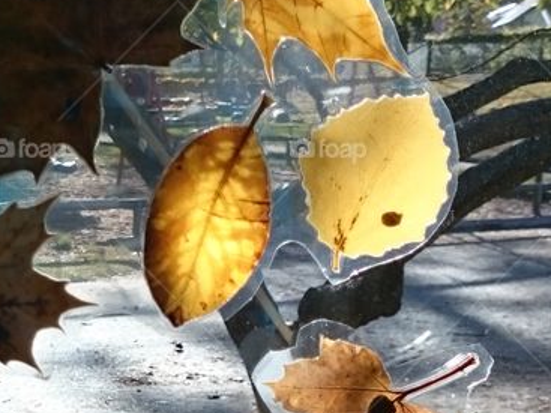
How much jaw opening does the oval leaf located at [209, 223] require? In cm, please.
5.9

how long the oval leaf located at [209, 223] is? In cm, please.
11.8

